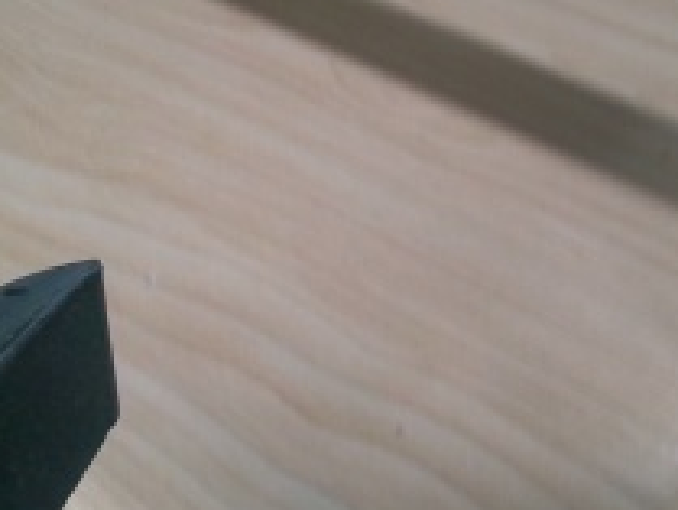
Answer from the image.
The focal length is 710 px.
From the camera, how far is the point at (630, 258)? 22.1 cm
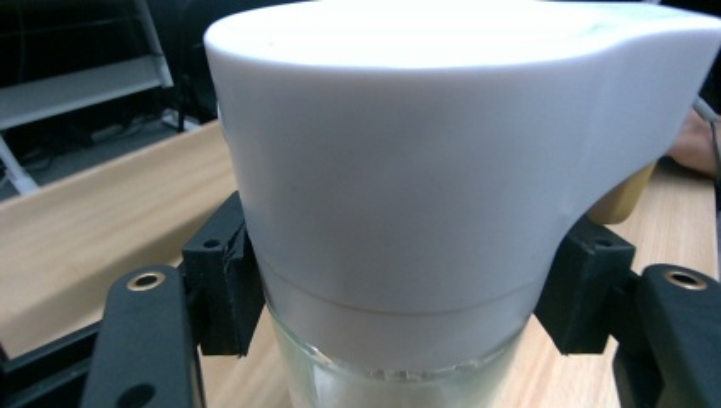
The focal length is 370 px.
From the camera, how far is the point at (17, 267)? 25.7 cm
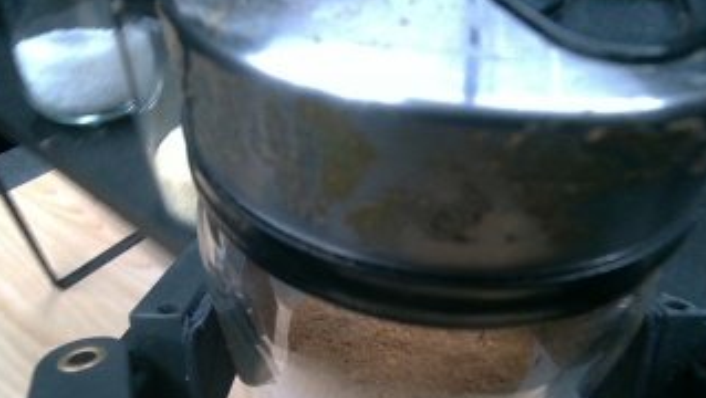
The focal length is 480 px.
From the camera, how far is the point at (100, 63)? 23.0 cm
